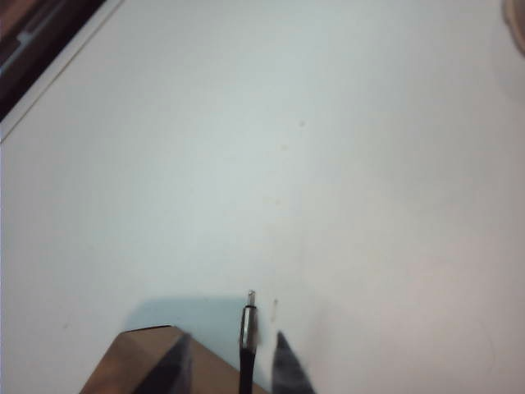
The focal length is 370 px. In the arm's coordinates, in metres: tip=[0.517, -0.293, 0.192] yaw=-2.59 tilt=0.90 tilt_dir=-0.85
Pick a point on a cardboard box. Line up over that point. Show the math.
Cardboard box: at (140, 364)
Going straight down, the gripper lands at: (301, 346)
Gap right in the picture ≈ -0.065 m
Gap up in the picture ≈ -0.009 m
Picture right, in the arm's axes = (cos(yaw), sin(yaw)) = (cos(-2.59), sin(-2.59)) = (-0.852, -0.524)
Picture up, in the arm's axes = (-sin(yaw), cos(yaw)) = (0.524, -0.852)
Move = gap right × picture right + gap up × picture up = -0.065 × (-0.852, -0.524) + (-0.009) × (0.524, -0.852) = (0.051, 0.042) m
Target = tip + move = (0.517, -0.293) + (0.051, 0.042) = (0.568, -0.251) m
Length of the move = √(0.051² + 0.042²) = 0.066 m
Lined up before moving (within 0.02 m)? 0.066 ≥ 0.02, so no
